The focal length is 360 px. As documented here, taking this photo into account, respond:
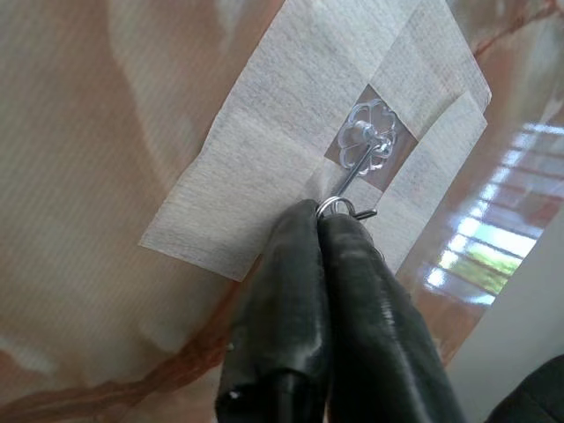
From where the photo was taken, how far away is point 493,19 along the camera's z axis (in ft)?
0.386

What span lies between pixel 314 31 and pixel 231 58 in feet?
0.074

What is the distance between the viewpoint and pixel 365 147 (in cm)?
11.0

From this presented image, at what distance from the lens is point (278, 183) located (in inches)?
3.87

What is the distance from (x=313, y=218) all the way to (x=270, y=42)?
0.046 m

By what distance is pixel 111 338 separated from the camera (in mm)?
92

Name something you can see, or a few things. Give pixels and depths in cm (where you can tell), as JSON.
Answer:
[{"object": "hook", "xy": [350, 181], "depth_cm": 11.3}, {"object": "key ring", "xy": [336, 207]}]

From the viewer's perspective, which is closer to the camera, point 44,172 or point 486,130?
point 44,172

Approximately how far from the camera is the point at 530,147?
0.549ft

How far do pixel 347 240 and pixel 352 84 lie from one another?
4.4 cm

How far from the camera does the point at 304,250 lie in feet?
0.260

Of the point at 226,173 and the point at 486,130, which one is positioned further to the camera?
the point at 486,130

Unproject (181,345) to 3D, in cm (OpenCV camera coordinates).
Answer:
(-2.9, 4.1, 10.5)

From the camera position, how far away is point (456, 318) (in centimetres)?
21.0

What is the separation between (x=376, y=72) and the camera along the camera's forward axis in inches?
3.97

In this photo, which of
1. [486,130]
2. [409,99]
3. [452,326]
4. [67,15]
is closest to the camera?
[67,15]

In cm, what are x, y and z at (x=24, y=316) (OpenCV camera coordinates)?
(-5.6, 2.5, 7.9)

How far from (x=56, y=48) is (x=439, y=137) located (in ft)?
0.371
